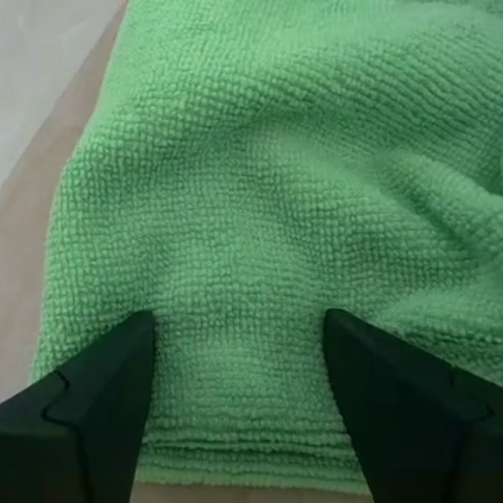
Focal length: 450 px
Relative to the end effector, the towel at 336,196 falls on the right.
Measured along the approach axis, the fingertips are short of the towel at 336,196 by 1cm.
